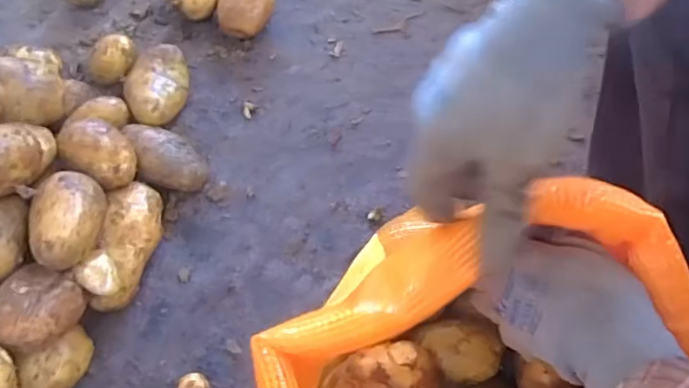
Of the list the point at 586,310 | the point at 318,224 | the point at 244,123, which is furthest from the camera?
the point at 244,123

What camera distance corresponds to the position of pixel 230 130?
0.659 metres

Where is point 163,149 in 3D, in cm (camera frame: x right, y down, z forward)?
(-19.2, -4.8, 59.1)

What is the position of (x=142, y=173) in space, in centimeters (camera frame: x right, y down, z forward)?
(-21.3, -2.2, 58.9)

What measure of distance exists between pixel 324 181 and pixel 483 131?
1.205 feet

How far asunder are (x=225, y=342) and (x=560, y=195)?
35.6 centimetres

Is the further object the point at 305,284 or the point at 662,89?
the point at 305,284

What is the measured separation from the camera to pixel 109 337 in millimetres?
542

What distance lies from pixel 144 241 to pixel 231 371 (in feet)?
0.496

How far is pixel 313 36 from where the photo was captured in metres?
0.718

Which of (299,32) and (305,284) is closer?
(305,284)

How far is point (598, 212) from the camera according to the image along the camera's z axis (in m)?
0.322

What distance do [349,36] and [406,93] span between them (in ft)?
0.372

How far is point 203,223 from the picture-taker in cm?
59.2

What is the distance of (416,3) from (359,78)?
153mm

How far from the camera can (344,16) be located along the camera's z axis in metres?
0.736

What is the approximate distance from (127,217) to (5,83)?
17.1cm

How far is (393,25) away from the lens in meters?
0.736

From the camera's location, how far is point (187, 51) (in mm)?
699

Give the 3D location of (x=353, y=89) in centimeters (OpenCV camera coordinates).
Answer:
(1.1, -13.0, 68.7)

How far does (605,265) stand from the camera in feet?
1.097

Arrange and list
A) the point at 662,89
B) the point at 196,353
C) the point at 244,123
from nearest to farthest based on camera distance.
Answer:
the point at 662,89 → the point at 196,353 → the point at 244,123

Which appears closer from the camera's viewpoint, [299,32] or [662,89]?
[662,89]
